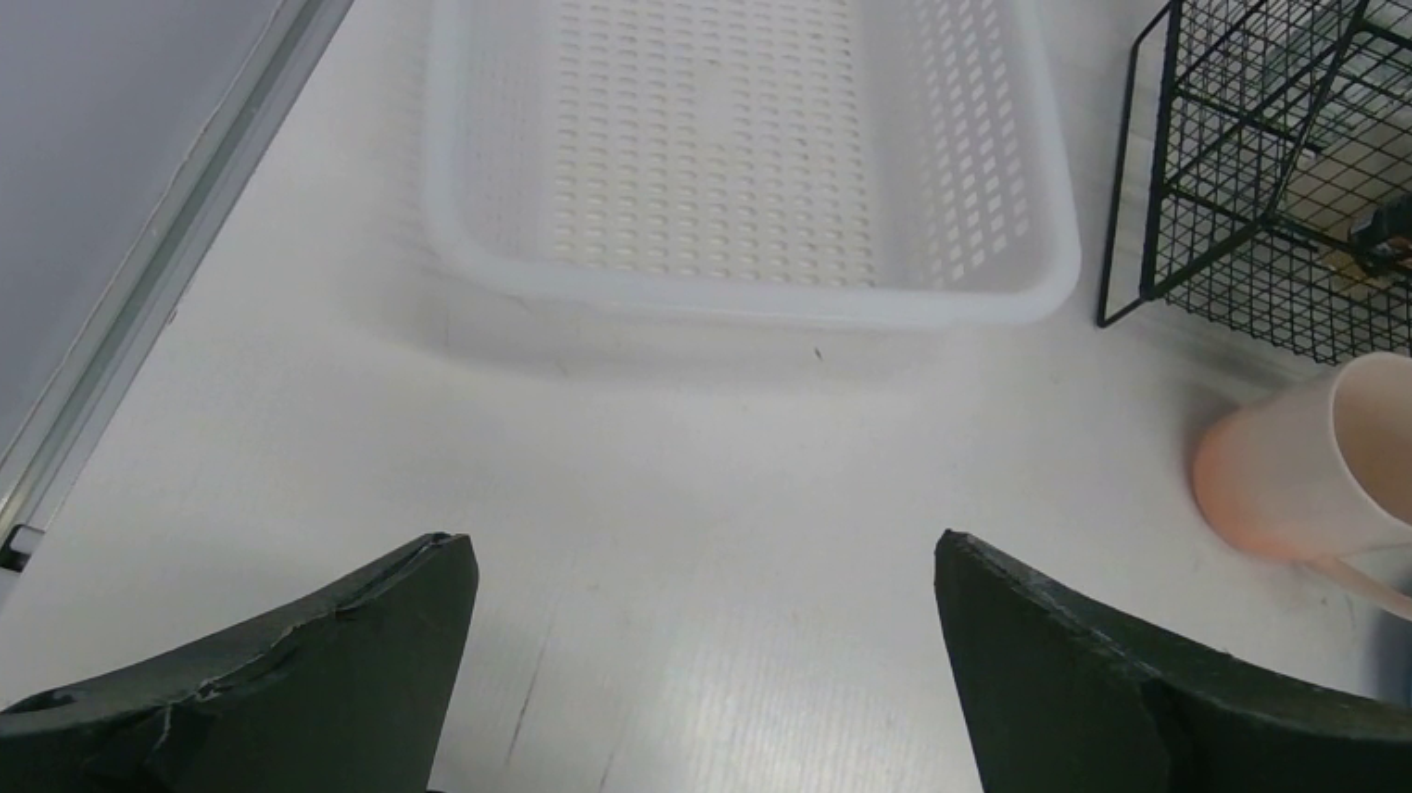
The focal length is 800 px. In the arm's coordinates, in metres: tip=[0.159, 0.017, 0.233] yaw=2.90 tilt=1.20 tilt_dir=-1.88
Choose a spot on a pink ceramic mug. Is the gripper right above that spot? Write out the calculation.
Pink ceramic mug: pixel (1338, 467)
Spot straight below the gripper: (596, 652)
Error right in the image ≈ 0.315 m
Error up in the image ≈ 0.076 m
Image right, in the arm's axes = (cos(yaw), sin(yaw)) = (cos(2.90), sin(2.90)) = (-0.971, 0.239)
Image up, in the arm's axes = (-sin(yaw), cos(yaw)) = (-0.239, -0.971)
Move = error right × image right + error up × image up = 0.315 × (-0.971, 0.239) + 0.076 × (-0.239, -0.971) = (-0.324, 0.001) m
Goal = tip + move = (0.159, 0.017) + (-0.324, 0.001) = (-0.165, 0.018) m
Length of the move = √((-0.324)² + 0.001²) = 0.324 m
Lined up (within 0.02 m)? 0.324 ≥ 0.02, so no
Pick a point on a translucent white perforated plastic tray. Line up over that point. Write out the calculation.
Translucent white perforated plastic tray: pixel (766, 158)
Spot straight below the gripper: (596, 652)
Error right in the image ≈ 0.083 m
Error up in the image ≈ 0.271 m
Image right, in the arm's axes = (cos(yaw), sin(yaw)) = (cos(2.90), sin(2.90)) = (-0.971, 0.239)
Image up, in the arm's axes = (-sin(yaw), cos(yaw)) = (-0.239, -0.971)
Move = error right × image right + error up × image up = 0.083 × (-0.971, 0.239) + 0.271 × (-0.239, -0.971) = (-0.145, -0.243) m
Goal = tip + move = (0.159, 0.017) + (-0.145, -0.243) = (0.014, -0.226) m
Length of the move = √((-0.145)² + (-0.243)²) = 0.283 m
Lined up before the move (within 0.02 m)? 0.283 ≥ 0.02, so no
